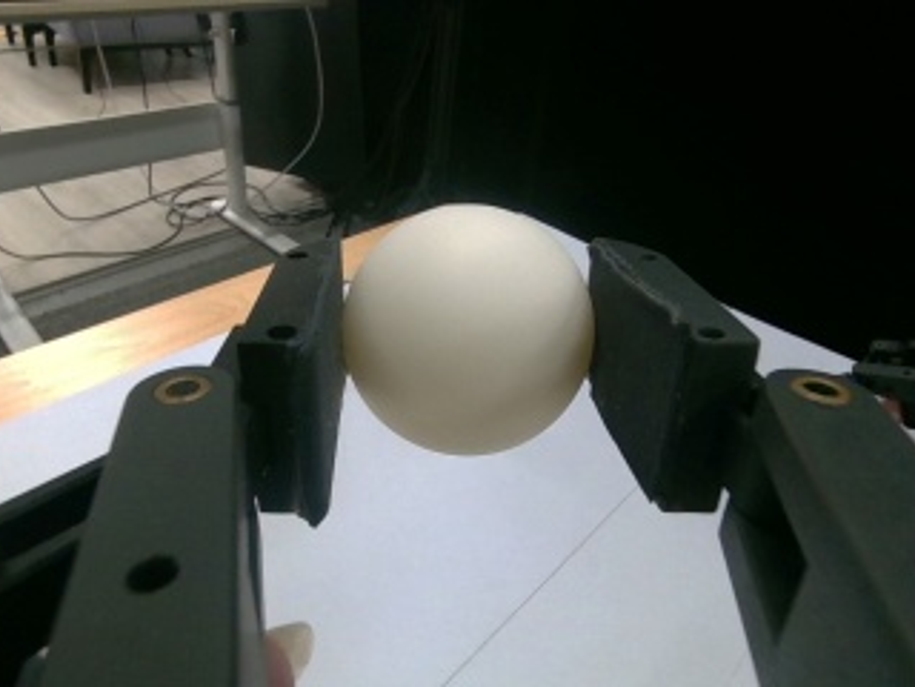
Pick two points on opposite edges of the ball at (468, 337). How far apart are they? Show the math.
Actual size ≈ 4.7 cm
Opposite edges: (468, 204), (468, 453)
Size in the image = 453 - 204 = 249 px
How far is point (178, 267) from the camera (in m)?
1.912
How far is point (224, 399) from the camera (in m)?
0.076
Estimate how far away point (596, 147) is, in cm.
139.6
